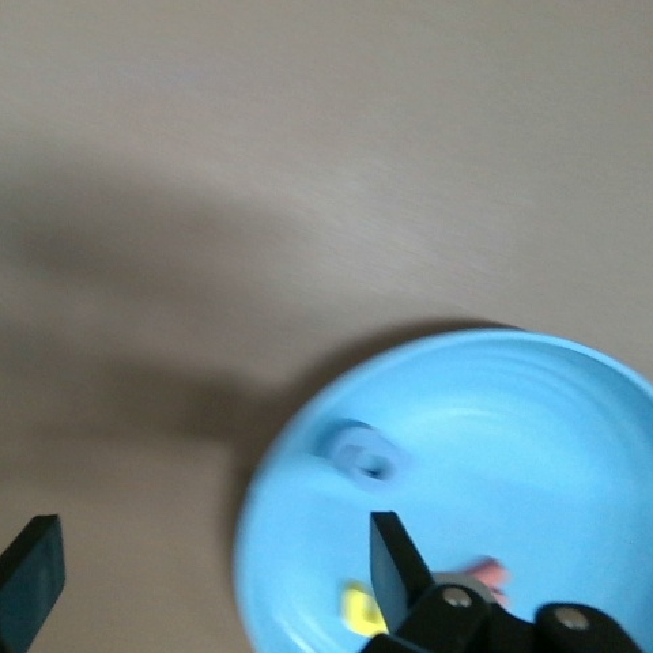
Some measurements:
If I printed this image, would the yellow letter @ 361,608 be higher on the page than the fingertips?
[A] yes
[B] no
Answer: B
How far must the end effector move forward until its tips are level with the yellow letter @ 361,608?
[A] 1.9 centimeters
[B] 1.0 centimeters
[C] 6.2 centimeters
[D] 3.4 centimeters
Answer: C
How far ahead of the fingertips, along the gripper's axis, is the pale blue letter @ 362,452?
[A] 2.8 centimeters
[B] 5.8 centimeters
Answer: B
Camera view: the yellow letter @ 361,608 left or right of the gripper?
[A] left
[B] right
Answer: B
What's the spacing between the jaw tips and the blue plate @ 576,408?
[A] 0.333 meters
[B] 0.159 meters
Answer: B
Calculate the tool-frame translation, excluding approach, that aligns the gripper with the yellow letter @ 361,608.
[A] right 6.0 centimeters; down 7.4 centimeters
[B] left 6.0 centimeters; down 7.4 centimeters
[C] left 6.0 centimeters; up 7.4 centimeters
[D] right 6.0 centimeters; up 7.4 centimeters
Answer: A
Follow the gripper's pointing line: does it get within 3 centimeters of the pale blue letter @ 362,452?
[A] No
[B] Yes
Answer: A
